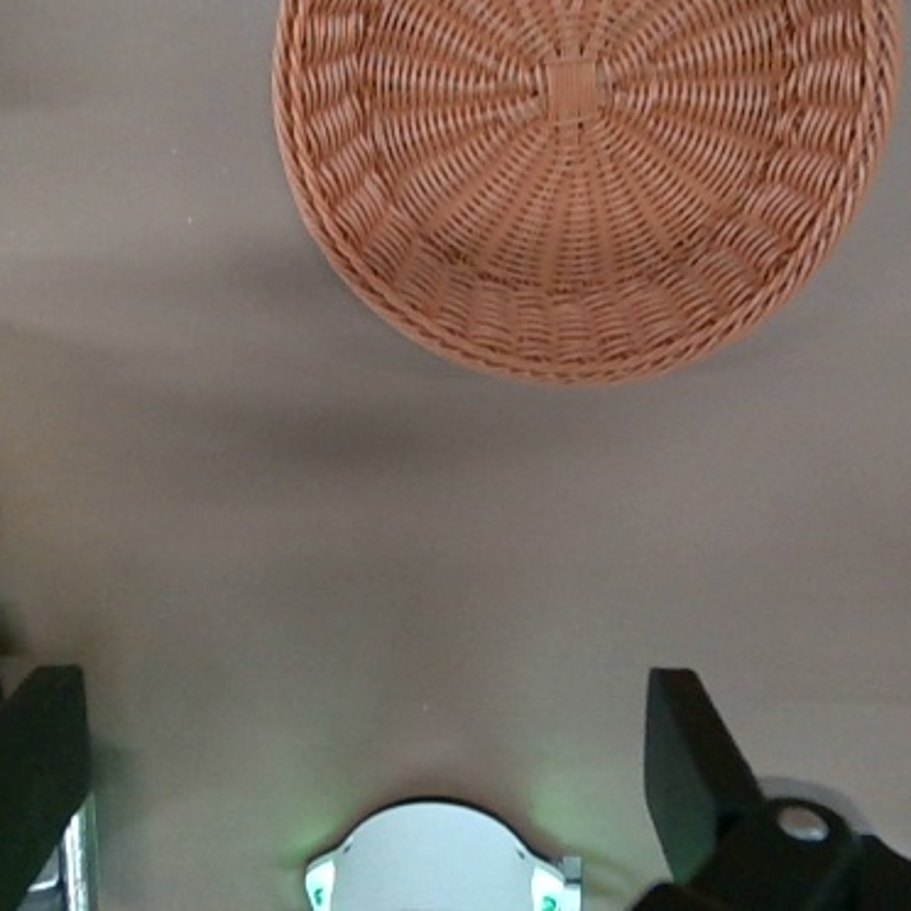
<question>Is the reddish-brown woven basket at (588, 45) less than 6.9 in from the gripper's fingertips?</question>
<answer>No</answer>
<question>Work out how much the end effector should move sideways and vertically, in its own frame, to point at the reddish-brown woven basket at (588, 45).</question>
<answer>Right by 3.4 in, then up by 6.5 in</answer>
